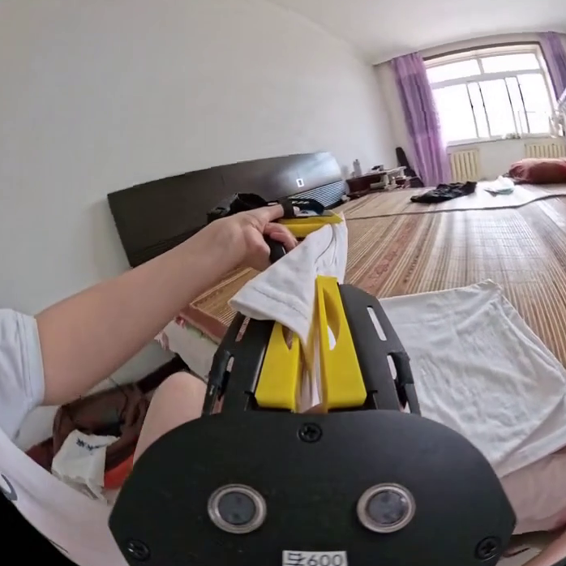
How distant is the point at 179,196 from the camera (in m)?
1.427

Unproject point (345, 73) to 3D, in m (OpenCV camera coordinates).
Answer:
(0.849, -3.121, 2.421)

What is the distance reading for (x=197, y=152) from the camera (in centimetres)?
149.6

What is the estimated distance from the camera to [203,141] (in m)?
1.507

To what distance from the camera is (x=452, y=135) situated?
2.844m

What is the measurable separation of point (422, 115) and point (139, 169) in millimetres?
4383

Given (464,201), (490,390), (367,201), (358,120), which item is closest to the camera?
(490,390)

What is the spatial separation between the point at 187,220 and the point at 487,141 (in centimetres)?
465.4

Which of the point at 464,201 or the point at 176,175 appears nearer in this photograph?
the point at 464,201

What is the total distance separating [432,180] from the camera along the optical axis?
3.329 m

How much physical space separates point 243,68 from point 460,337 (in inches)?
98.61

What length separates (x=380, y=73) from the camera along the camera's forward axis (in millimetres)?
2910

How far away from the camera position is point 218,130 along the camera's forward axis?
5.117ft

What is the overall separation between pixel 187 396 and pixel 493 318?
68.8 cm

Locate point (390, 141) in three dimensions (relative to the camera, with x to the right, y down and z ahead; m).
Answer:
(1.944, -2.589, 3.392)

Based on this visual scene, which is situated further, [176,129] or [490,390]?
[176,129]

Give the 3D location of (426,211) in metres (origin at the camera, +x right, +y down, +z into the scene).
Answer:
(0.835, -0.406, 1.128)

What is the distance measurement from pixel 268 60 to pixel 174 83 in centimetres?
112.2

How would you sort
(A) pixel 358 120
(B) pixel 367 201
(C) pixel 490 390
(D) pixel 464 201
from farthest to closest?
1. (A) pixel 358 120
2. (B) pixel 367 201
3. (D) pixel 464 201
4. (C) pixel 490 390

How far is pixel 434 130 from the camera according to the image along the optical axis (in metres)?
2.870

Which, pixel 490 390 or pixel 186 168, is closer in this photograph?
pixel 490 390

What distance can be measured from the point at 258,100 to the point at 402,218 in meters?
1.720

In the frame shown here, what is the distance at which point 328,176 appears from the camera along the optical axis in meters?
2.374
